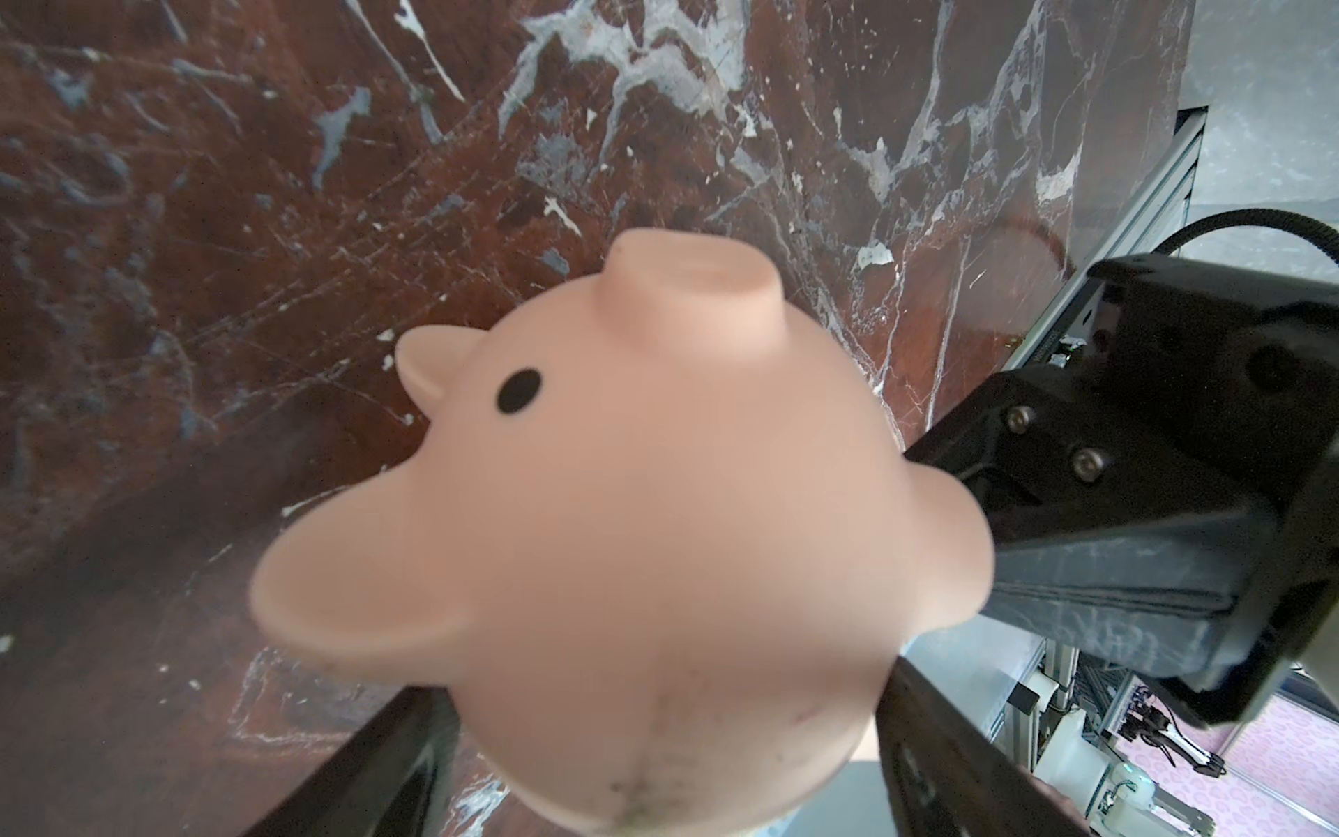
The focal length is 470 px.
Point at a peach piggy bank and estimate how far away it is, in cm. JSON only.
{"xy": [657, 550], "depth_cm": 5.9}
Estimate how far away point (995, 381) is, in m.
0.136
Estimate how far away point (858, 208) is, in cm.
19.9
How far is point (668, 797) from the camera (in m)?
0.070
